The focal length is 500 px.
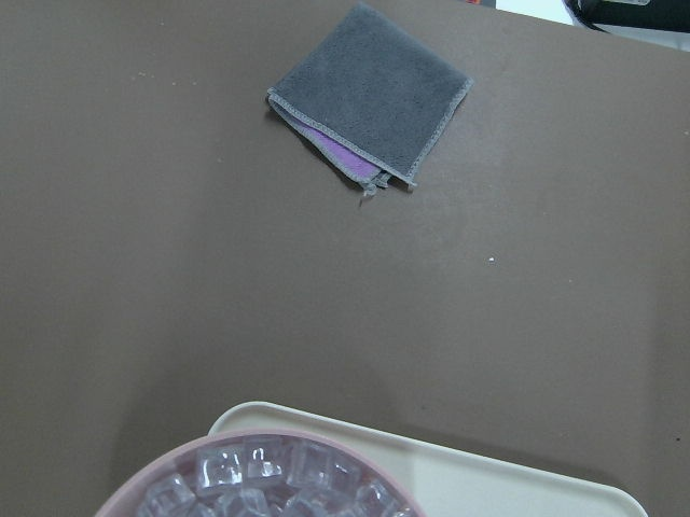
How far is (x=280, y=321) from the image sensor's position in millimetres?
366

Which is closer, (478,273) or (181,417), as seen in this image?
(181,417)

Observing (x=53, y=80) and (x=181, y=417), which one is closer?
(x=181, y=417)

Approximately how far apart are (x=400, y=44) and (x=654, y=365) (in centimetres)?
31.8

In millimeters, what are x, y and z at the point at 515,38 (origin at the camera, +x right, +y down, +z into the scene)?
(146, -188, 429)

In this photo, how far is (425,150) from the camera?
39.6 cm

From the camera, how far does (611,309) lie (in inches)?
14.90

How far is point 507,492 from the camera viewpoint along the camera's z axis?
34.3 centimetres

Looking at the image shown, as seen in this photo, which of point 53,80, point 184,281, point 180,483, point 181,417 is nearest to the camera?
point 180,483

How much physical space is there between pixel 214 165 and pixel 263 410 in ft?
0.626

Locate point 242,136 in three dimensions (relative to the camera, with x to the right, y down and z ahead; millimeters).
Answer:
(-83, -97, 399)

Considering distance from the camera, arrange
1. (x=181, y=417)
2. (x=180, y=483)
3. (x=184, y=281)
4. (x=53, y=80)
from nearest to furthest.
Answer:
(x=180, y=483) < (x=181, y=417) < (x=184, y=281) < (x=53, y=80)

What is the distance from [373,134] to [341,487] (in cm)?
25.5

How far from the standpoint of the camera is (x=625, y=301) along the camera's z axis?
380 mm

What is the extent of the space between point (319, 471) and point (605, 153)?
1.093ft

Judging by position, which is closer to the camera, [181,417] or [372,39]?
[181,417]

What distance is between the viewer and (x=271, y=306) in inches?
14.51

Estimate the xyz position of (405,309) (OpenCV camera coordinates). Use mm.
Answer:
(44, 39, 372)

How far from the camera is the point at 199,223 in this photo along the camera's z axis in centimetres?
38.1

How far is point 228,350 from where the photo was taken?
0.360 metres

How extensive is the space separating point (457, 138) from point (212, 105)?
20.0 centimetres

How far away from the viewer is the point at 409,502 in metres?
0.249

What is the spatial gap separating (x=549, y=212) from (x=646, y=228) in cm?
7.8
